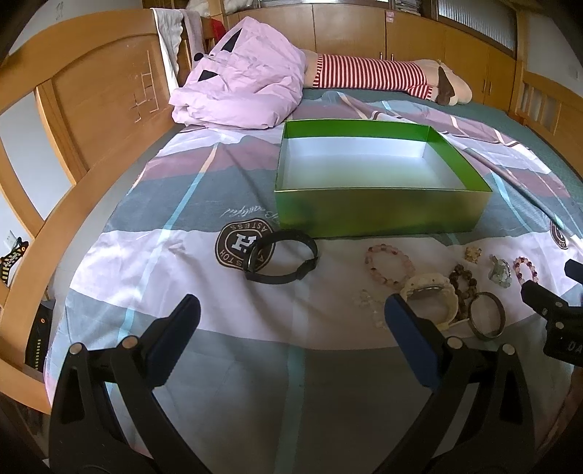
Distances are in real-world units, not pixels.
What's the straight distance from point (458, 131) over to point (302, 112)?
It's about 49.2 centimetres.
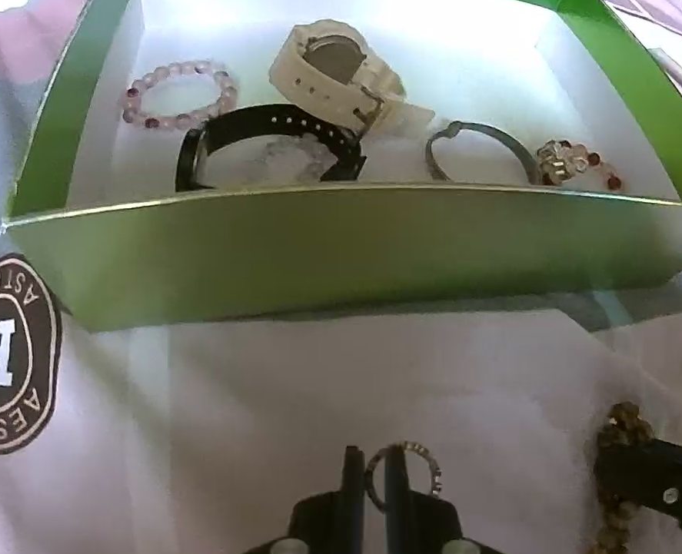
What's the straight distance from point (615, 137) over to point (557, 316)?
It's about 13.4 centimetres.
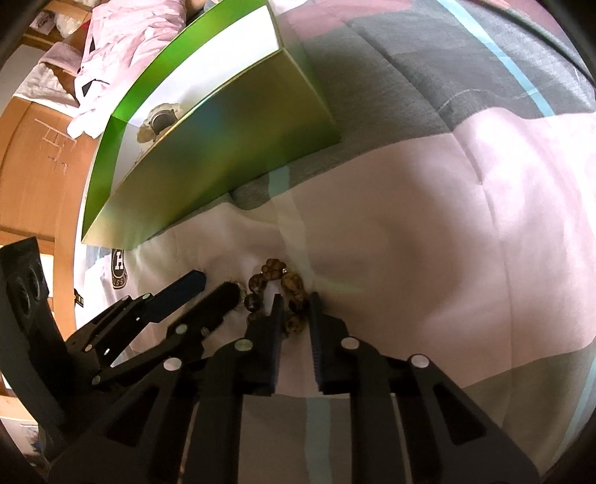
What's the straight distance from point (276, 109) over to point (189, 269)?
It's about 13.7 centimetres.
